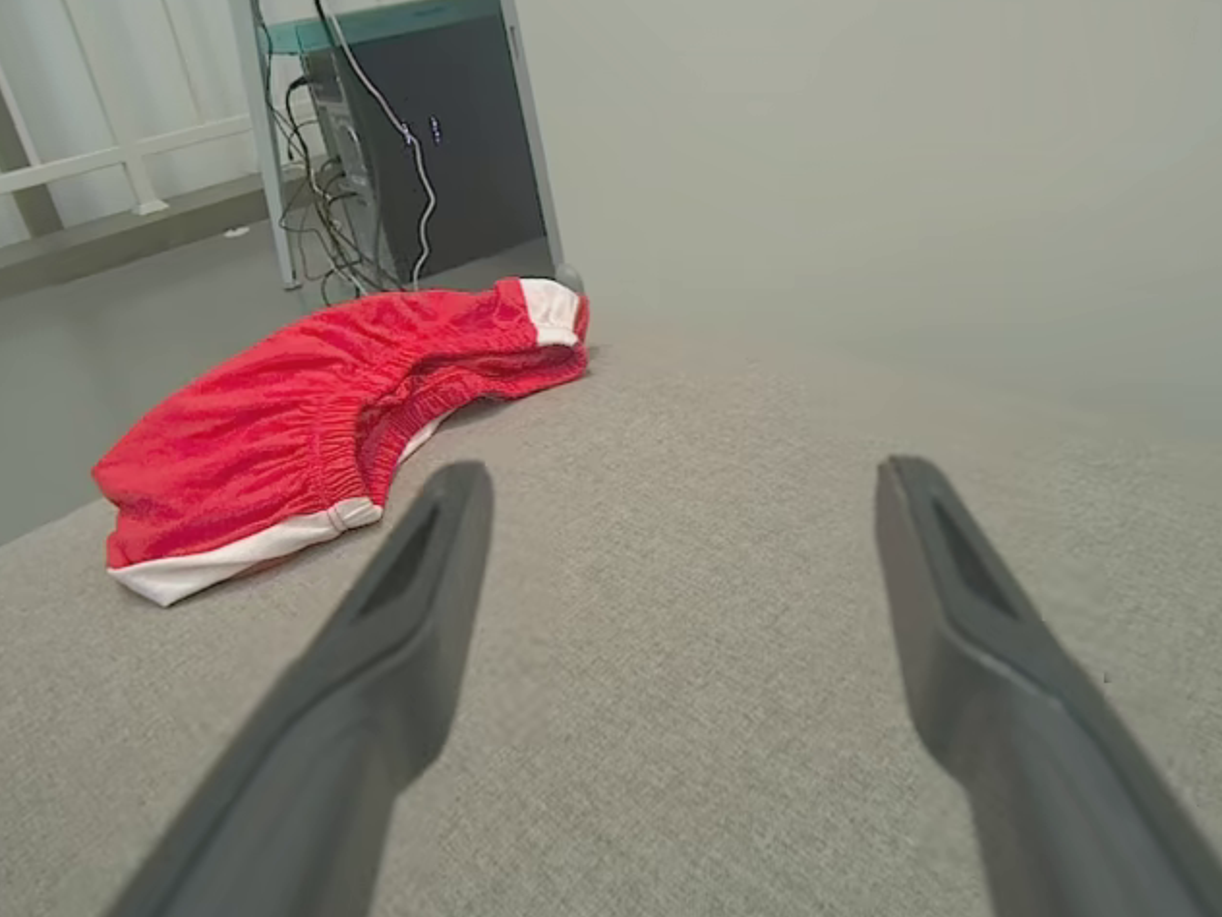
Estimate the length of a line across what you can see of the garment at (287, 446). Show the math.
Actual span: about 25.2 cm
Edge pixels: (110, 535), (582, 299)
Span in the image = sqrt((582 - 110)^2 + (535 - 299)^2) = 528 px
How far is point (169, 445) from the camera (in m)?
0.41
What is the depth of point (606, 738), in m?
0.27
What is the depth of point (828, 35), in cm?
74.3
